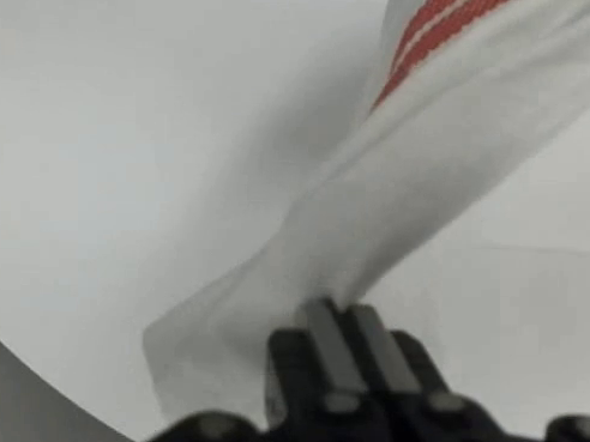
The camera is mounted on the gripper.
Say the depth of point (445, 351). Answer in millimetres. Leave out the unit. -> 653
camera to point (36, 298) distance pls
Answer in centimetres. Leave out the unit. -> 70.0
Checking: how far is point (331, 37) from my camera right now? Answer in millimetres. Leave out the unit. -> 599
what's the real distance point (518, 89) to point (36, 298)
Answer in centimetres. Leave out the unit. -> 59.7
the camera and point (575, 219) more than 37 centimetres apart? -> yes
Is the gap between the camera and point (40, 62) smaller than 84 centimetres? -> yes
